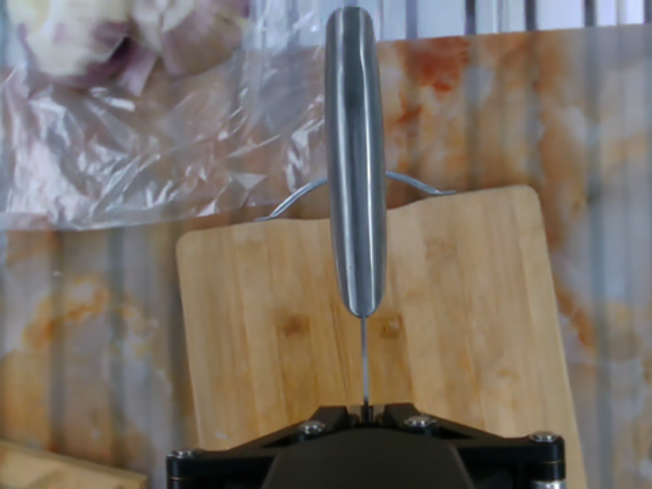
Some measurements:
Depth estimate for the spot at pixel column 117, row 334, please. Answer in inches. 16.6 in
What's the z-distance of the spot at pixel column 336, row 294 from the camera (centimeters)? 39.5 cm
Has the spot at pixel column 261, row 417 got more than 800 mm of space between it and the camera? no
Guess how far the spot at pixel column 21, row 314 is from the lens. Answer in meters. 0.428 m
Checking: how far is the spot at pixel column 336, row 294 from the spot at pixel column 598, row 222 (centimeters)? 18.2 cm
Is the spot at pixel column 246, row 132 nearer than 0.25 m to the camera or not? no
